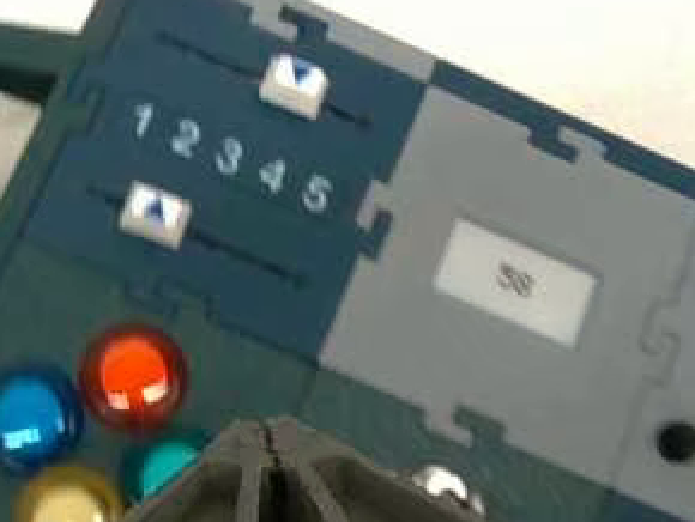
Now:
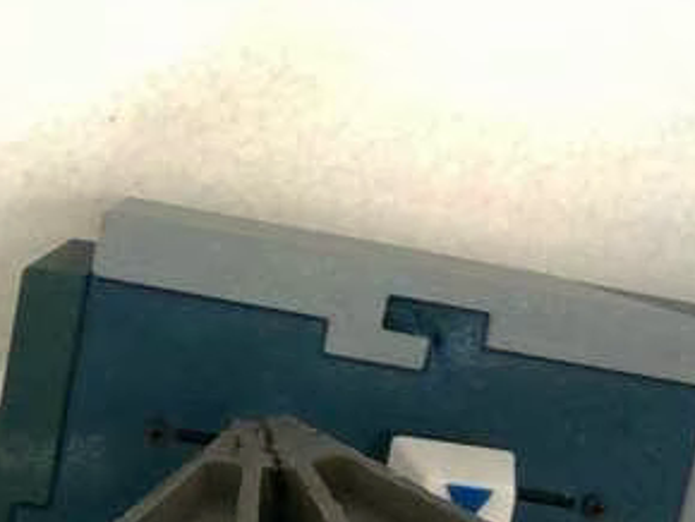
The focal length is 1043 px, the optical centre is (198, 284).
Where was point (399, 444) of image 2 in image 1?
[272, 62]
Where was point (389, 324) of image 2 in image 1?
[281, 17]
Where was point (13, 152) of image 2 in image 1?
hidden
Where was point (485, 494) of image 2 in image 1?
[310, 87]
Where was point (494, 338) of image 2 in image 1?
[329, 35]
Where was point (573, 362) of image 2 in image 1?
[364, 55]
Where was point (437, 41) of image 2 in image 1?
[341, 0]
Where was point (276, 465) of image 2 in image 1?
on the gripper
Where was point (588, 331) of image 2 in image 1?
[373, 43]
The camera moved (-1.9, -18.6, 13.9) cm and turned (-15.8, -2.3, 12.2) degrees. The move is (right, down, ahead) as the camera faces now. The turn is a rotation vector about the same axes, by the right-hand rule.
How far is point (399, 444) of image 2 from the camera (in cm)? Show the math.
In image 1: (272, 62)
Lens distortion: small
Corrected for the turn = (272, 62) rotated by (15.8, 2.3, -12.2) degrees = (237, -282)
Disparity in y = -282 − 444 = -726 px
Pixels from centre = -282 − 284 = -566 px
Depth = (focal length × move down − pixels from centre × move ahead) ÷ disparity = (1043 × (-18.6) − (-566) × 13.9) ÷ (-726) = (-19399.8 − (-7867.4)) ÷ (-726) = -11532.4 ÷ (-726) = 15.9 cm
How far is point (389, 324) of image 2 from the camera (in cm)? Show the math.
In image 1: (281, 17)
Lens distortion: small
Corrected for the turn = (281, 17) rotated by (15.8, 2.3, -12.2) degrees = (237, -340)
Disparity in y = -340 − 324 = -664 px
Pixels from centre = -340 − 284 = -624 px
Depth = (focal length × move down − pixels from centre × move ahead) ÷ disparity = (1043 × (-18.6) − (-624) × 13.9) ÷ (-664) = (-19399.8 − (-8673.6)) ÷ (-664) = -10726.2 ÷ (-664) = 16.2 cm
